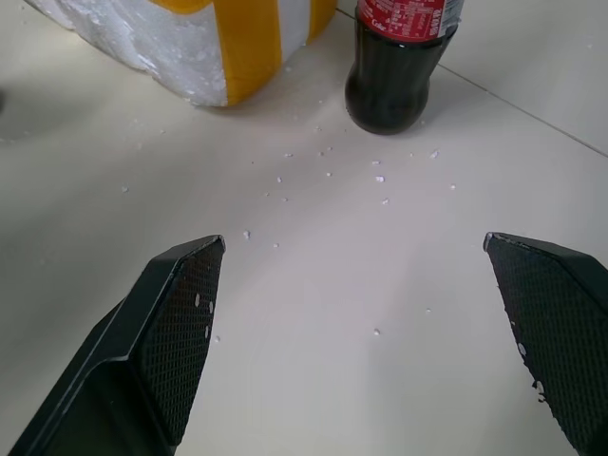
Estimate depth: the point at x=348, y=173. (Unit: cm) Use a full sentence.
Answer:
From the viewpoint of this photo, the point at x=348, y=173 is 25.4 centimeters away.
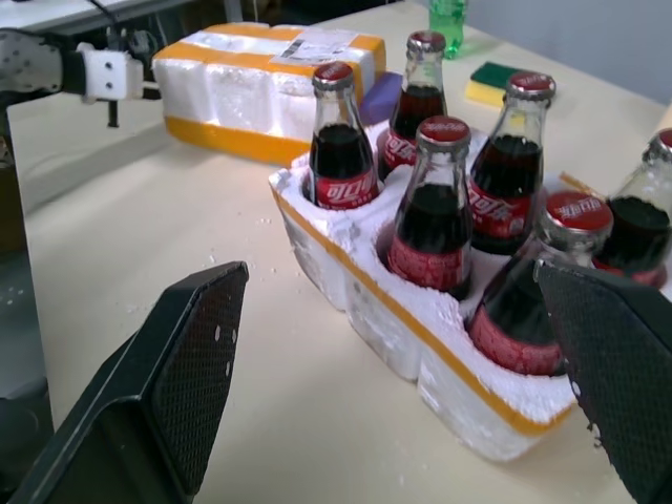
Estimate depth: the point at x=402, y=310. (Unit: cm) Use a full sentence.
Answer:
From the viewpoint of this photo, the point at x=402, y=310 is 24.2 centimeters away.
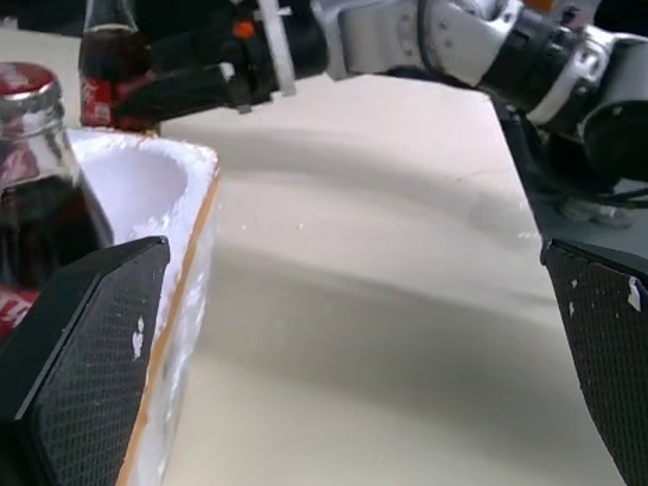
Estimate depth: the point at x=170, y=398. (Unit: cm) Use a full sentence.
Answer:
From the viewpoint of this photo, the point at x=170, y=398 is 24.2 centimeters away.
